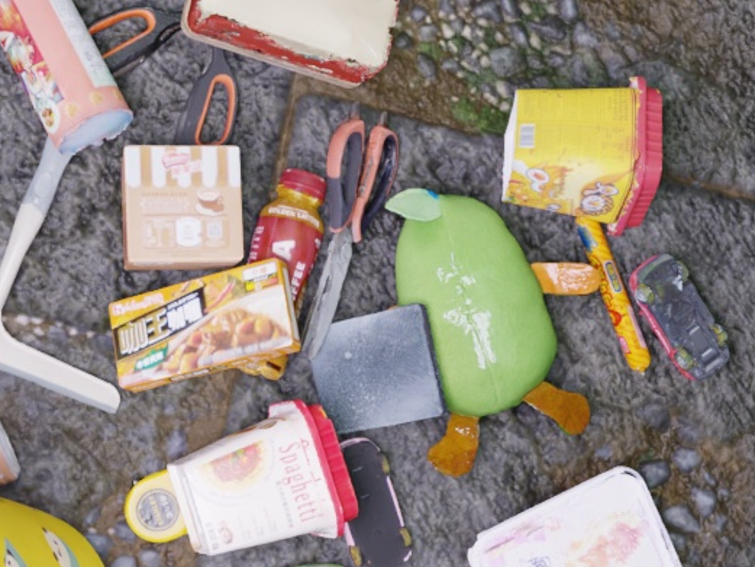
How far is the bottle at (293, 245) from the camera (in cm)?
112.4
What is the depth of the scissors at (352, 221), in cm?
112.1
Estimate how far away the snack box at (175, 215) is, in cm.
109.9
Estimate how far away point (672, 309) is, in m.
1.187
